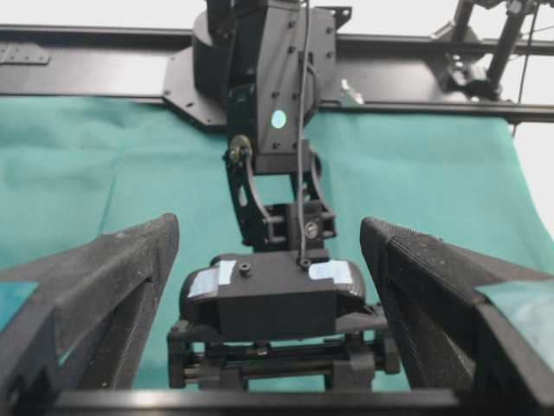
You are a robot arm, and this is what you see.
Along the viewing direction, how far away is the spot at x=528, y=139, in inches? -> around 26.4 inches
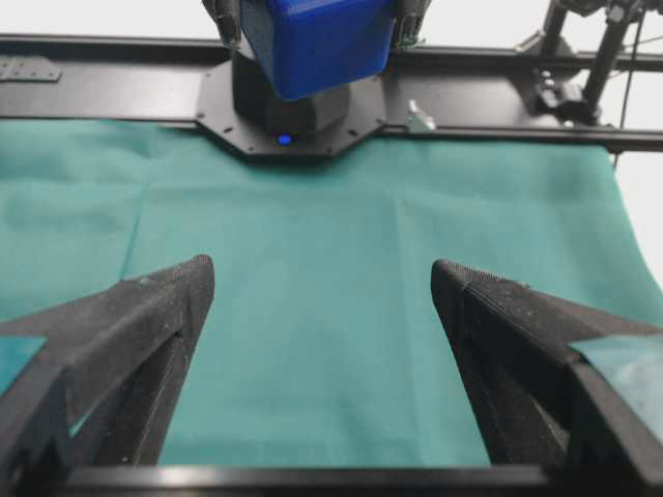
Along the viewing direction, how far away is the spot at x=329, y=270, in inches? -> around 22.0 inches
